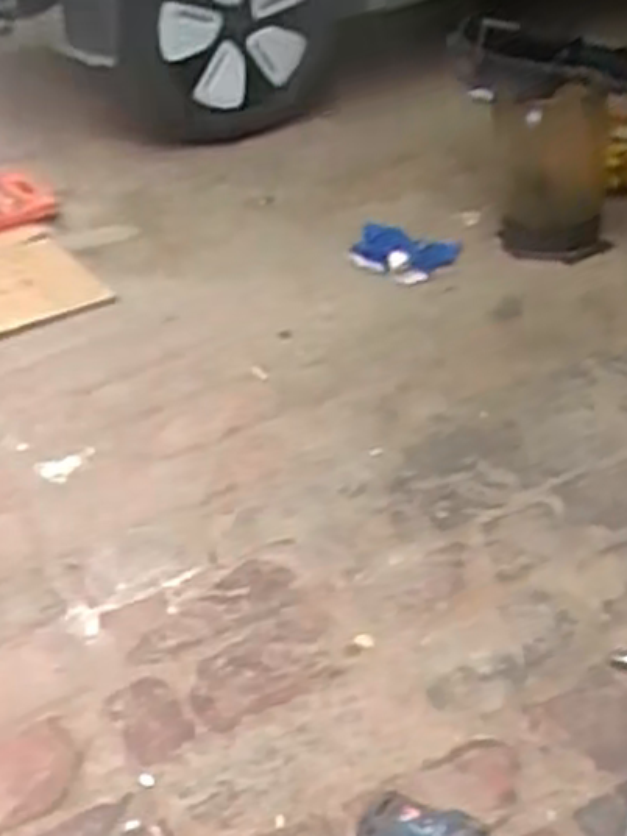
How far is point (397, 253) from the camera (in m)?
1.86
